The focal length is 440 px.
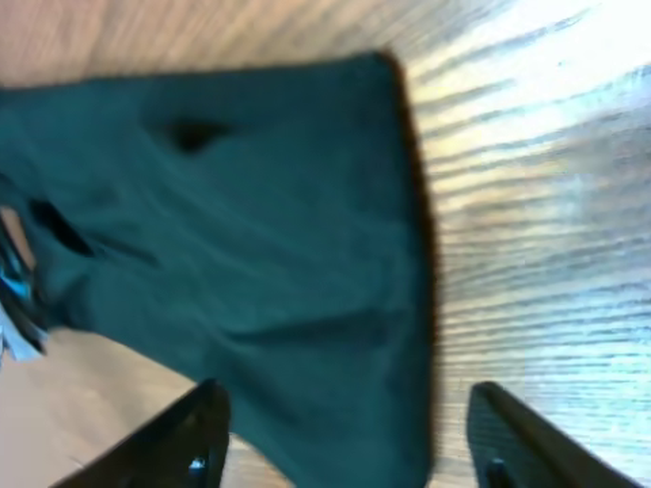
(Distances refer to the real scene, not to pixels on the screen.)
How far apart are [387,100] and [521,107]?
0.04 m

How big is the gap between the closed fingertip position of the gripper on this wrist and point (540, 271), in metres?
0.08

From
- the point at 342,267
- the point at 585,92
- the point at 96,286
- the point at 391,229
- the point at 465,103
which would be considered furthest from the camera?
the point at 96,286

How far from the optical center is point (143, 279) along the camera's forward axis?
30.3cm

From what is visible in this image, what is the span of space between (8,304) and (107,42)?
1.472 ft

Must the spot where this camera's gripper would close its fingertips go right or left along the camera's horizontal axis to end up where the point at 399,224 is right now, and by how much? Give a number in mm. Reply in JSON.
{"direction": "right", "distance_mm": 22}

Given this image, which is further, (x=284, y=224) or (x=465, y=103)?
(x=284, y=224)

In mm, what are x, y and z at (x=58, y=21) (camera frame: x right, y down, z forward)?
(-161, -135, 271)

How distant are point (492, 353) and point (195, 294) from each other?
0.17m

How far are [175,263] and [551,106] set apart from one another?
0.22 meters

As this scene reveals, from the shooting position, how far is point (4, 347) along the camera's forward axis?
566 millimetres

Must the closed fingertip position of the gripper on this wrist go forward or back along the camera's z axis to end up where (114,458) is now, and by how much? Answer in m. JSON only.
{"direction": "back", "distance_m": 0.034}

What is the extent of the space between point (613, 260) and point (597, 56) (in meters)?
0.06

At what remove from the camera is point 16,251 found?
1.827ft

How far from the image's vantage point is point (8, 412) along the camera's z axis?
927mm

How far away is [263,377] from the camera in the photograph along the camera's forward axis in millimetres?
252

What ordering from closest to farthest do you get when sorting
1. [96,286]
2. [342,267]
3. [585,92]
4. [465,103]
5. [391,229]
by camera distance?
1. [585,92]
2. [465,103]
3. [391,229]
4. [342,267]
5. [96,286]

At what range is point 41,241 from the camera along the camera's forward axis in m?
0.36

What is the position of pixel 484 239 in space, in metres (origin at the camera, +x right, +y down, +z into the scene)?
(0.053, -0.002, 0.143)

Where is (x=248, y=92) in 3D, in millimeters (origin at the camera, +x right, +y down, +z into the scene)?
(-32, -63, 184)

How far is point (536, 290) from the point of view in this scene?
13.8cm

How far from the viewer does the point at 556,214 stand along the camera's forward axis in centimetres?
12.5

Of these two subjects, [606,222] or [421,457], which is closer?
[606,222]

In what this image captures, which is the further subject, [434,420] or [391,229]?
[434,420]

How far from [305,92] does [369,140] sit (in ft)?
0.10

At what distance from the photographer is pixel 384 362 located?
7.53 inches

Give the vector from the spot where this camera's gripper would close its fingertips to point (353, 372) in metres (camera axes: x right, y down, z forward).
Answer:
(0.009, 0.026, 0.111)
